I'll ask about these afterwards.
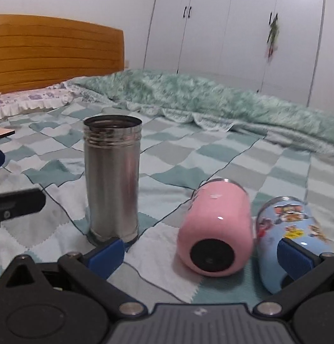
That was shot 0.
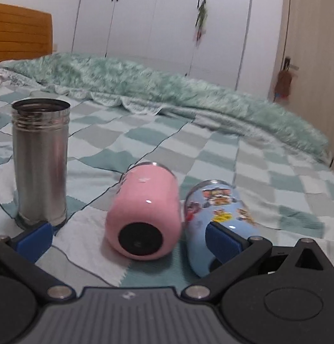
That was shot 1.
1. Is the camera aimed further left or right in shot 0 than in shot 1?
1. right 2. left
2.
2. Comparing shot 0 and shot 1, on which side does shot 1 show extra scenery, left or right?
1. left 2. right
2.
